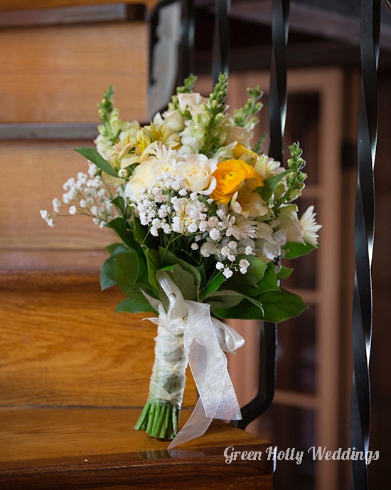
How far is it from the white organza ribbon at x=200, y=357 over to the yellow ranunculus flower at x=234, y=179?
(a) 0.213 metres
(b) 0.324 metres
a
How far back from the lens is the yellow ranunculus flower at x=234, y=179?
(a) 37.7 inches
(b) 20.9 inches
a
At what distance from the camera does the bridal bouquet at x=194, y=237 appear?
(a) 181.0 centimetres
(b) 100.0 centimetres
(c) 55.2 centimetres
b
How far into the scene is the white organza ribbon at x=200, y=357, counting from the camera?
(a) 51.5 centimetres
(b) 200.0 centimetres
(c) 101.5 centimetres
c
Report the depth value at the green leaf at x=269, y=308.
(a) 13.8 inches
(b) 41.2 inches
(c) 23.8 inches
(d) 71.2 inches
b
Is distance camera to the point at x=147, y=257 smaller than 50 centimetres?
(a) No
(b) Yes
a
